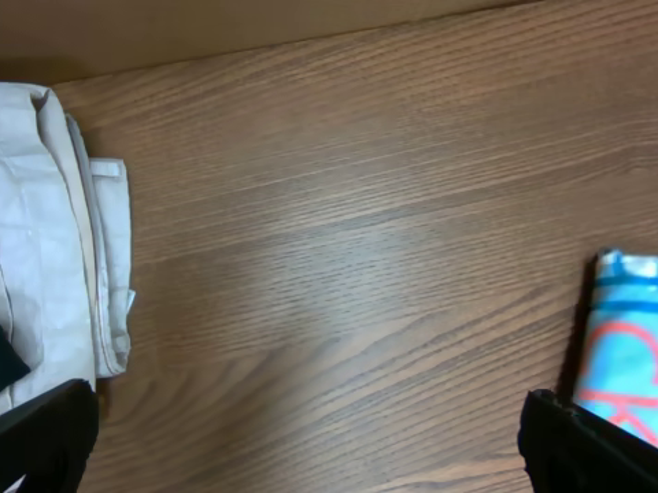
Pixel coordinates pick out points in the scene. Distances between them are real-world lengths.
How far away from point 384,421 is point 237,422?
116 mm

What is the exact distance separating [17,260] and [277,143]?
0.687ft

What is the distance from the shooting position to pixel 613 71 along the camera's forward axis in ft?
1.388

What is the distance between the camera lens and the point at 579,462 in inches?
3.06

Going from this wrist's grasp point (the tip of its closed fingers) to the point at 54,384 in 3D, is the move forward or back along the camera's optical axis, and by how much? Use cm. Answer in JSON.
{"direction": "forward", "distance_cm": 18.5}

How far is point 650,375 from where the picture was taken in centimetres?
33.4

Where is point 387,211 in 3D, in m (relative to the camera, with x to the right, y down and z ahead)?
(0.049, -0.029, 0.379)

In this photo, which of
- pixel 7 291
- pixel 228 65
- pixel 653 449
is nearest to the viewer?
pixel 653 449

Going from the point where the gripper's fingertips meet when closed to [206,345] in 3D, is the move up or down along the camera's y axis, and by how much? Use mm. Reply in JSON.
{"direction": "down", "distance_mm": 44}

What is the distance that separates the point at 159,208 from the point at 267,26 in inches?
6.69

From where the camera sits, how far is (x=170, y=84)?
0.370 meters

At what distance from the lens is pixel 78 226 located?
0.291m

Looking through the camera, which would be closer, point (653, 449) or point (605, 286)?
point (653, 449)

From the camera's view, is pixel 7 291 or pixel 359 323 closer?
pixel 7 291

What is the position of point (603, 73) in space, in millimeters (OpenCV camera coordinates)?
(256, -162, 422)

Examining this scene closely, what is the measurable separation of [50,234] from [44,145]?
0.059m

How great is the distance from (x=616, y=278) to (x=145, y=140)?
0.396 metres

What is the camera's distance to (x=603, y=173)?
16.07 inches

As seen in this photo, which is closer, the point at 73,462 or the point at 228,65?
the point at 73,462

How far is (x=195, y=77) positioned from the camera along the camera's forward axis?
0.373m

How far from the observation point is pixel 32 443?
0.072 meters

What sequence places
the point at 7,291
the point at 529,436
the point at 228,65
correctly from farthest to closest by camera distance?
the point at 228,65, the point at 7,291, the point at 529,436

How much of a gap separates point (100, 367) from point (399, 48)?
0.357 meters

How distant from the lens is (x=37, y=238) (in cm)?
28.5

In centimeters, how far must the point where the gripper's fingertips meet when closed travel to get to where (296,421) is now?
27.4

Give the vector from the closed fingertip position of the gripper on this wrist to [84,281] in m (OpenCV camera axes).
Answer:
(-0.161, -0.010, 0.198)

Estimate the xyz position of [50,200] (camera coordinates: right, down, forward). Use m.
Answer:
(-0.181, -0.030, 0.280)
